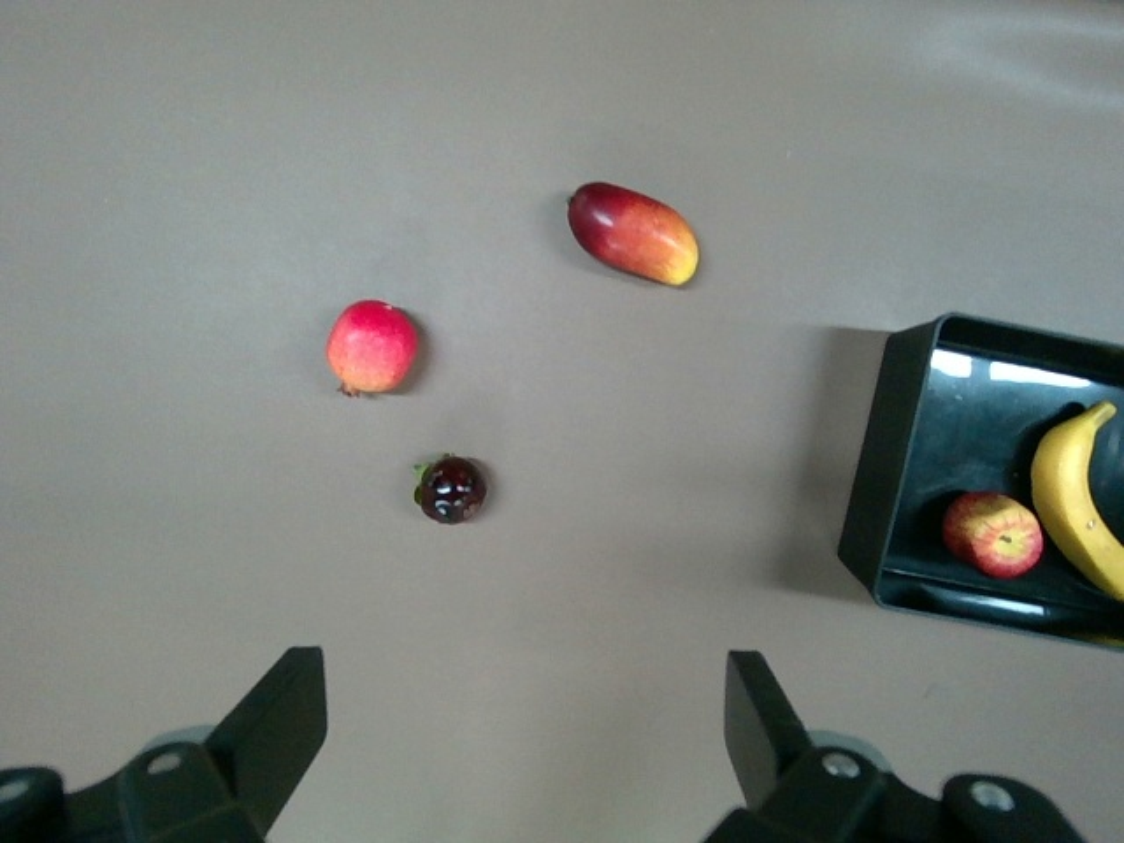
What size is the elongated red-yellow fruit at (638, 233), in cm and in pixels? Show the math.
Physical span: about 11.6 cm
Edges: (568, 210), (698, 254)
Span in the image = sqrt((698 - 568)^2 + (254 - 210)^2) = 137 px
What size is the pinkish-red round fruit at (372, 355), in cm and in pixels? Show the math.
Physical span: about 7.9 cm
Edges: (365, 300), (378, 392)
Span in the image = sqrt((378 - 365)^2 + (392 - 300)^2) = 93 px
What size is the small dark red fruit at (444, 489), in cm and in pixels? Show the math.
Physical span: about 6.2 cm
Edges: (417, 489), (487, 489)
Span in the image = 487 - 417 = 70 px
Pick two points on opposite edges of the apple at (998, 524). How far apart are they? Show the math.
Physical span: about 6.8 cm
Edges: (973, 566), (1014, 499)
Span in the image = sqrt((1014 - 973)^2 + (566 - 499)^2) = 79 px
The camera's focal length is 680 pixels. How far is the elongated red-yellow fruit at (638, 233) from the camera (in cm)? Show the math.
Depth = focal length * physical span / span in the image = 680 * 11.6 / 137 = 57.6 cm
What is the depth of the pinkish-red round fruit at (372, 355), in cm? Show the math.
Depth = focal length * physical span / span in the image = 680 * 7.9 / 93 = 57.8 cm
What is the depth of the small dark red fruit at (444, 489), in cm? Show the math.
Depth = focal length * physical span / span in the image = 680 * 6.2 / 70 = 60.2 cm
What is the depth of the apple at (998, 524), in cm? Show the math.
Depth = focal length * physical span / span in the image = 680 * 6.8 / 79 = 58.5 cm
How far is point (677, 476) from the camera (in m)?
0.64
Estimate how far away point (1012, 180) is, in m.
0.61
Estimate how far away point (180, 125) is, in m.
0.61
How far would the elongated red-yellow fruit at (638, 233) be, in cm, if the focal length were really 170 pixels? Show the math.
Depth = focal length * physical span / span in the image = 170 * 11.6 / 137 = 14.4 cm
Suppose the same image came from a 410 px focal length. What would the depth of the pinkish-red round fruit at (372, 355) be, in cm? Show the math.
Depth = focal length * physical span / span in the image = 410 * 7.9 / 93 = 34.8 cm
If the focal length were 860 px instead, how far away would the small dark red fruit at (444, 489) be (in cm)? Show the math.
Depth = focal length * physical span / span in the image = 860 * 6.2 / 70 = 76.2 cm
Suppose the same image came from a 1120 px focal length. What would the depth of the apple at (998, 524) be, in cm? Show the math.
Depth = focal length * physical span / span in the image = 1120 * 6.8 / 79 = 96.4 cm
